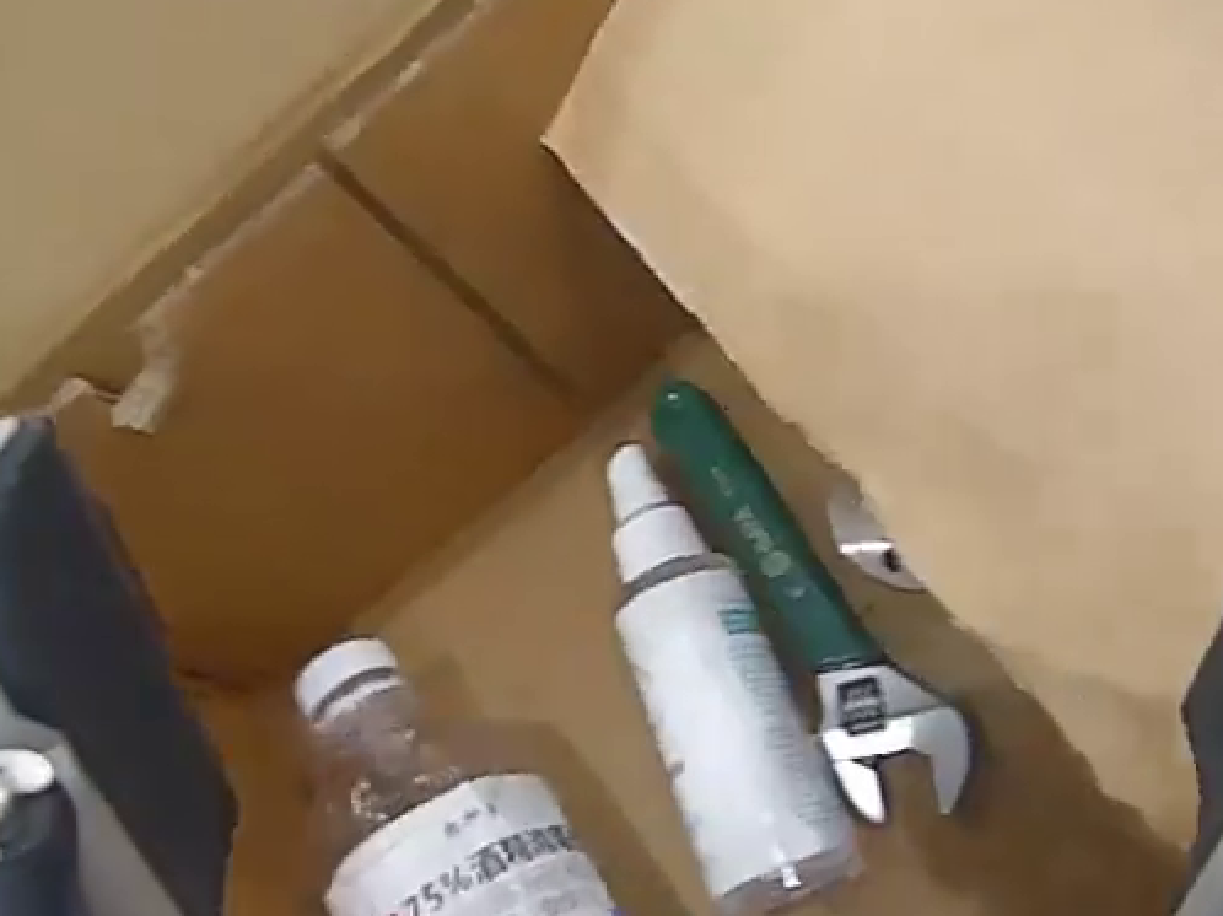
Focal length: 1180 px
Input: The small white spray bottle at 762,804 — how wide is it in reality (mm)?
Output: 37 mm
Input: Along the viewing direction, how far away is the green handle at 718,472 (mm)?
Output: 343 mm
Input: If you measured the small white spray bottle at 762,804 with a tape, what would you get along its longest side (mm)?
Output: 137 mm
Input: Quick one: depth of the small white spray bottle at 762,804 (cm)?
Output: 30.1 cm
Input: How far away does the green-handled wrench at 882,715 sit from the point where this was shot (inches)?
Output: 12.2 in
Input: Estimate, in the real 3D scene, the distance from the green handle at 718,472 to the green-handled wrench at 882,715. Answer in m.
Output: 0.083 m
